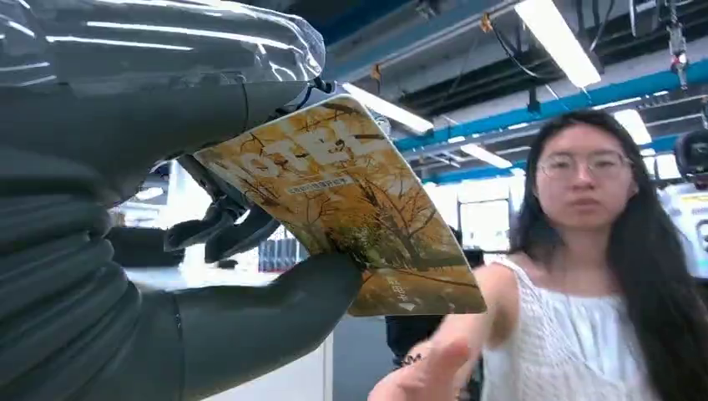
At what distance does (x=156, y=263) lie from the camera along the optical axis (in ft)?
3.213

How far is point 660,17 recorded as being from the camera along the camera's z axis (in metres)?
1.550
